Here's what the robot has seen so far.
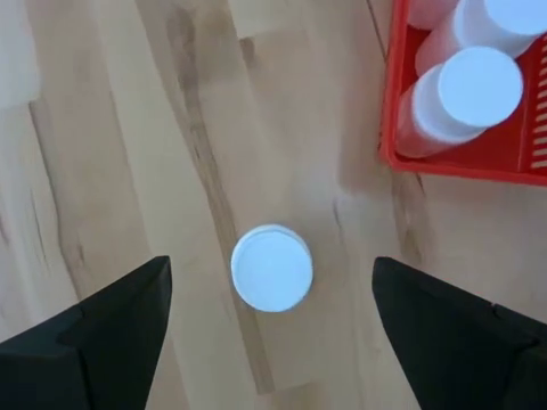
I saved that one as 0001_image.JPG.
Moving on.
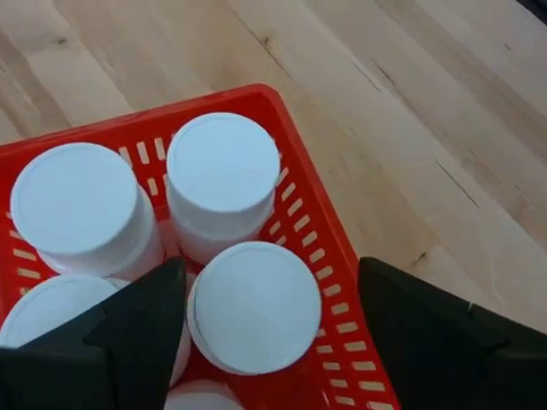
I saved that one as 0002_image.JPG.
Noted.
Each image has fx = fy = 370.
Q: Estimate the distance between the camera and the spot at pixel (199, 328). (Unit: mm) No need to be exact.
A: 97 mm
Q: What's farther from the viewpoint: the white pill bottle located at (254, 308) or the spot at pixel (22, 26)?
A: the spot at pixel (22, 26)
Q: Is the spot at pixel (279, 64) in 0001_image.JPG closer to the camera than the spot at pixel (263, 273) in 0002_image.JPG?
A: no
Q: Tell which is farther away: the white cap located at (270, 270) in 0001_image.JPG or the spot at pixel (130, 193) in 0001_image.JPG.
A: the spot at pixel (130, 193) in 0001_image.JPG
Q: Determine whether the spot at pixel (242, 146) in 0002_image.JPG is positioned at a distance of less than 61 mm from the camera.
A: no
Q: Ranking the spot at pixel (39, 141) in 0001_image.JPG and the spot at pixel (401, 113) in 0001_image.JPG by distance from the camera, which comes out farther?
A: the spot at pixel (39, 141) in 0001_image.JPG
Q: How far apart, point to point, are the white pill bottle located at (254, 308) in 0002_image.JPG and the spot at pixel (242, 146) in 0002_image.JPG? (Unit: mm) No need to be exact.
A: 50 mm
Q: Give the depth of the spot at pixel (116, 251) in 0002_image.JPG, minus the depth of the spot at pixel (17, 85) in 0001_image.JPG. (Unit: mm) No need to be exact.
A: -125 mm
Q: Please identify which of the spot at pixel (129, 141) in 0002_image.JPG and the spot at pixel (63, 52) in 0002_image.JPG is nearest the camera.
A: the spot at pixel (129, 141) in 0002_image.JPG
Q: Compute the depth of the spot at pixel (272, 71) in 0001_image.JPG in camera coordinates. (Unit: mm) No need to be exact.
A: 238 mm
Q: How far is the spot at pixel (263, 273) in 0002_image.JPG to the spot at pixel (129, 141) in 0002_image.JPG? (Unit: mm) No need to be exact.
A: 74 mm
